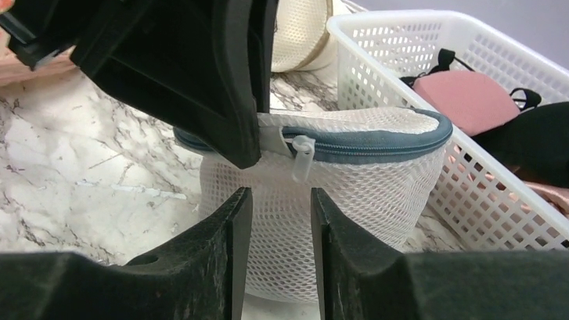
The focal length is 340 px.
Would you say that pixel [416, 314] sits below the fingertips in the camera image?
Yes.
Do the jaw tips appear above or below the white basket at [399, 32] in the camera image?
Below.
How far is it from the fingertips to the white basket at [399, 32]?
35.6 centimeters.
